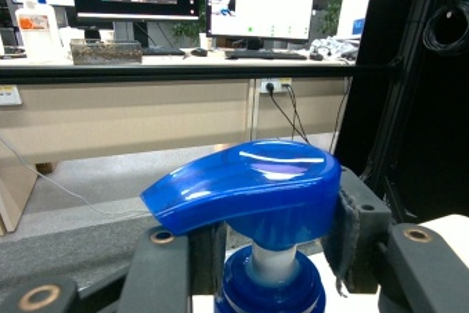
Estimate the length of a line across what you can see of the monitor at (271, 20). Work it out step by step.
Actual span ≈ 59.1 cm
Edges: (208, 20), (310, 20)
Span in pixels = 310 − 208 = 102 px
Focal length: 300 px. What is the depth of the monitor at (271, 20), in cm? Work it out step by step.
Distance from the camera = focal length × actual span / span in pixels = 300 × 59.1 / 102 = 173.8 cm
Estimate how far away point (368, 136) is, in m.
1.379
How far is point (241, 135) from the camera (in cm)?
164.4
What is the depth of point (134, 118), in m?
1.365
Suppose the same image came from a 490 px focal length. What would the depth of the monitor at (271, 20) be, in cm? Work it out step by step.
Distance from the camera = focal length × actual span / span in pixels = 490 × 59.1 / 102 = 283.9 cm
